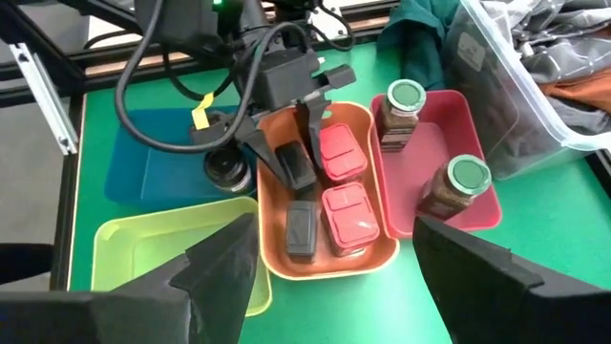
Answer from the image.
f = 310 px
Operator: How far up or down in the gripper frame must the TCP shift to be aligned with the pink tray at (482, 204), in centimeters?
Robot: 10.8 centimetres down
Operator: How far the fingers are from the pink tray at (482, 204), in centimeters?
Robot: Approx. 32.6 centimetres
